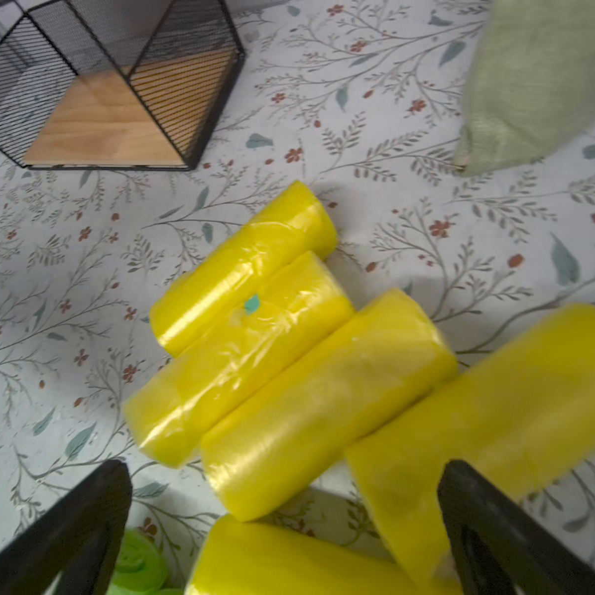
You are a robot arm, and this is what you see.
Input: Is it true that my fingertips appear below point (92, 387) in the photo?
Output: yes
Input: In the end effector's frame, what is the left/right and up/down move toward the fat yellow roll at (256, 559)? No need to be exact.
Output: 1 centimetre left, 8 centimetres down
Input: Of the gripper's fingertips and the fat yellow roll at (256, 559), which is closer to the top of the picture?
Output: the gripper's fingertips
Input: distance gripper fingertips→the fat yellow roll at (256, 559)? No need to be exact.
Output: approximately 8 centimetres
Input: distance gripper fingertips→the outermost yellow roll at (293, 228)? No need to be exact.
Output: approximately 15 centimetres
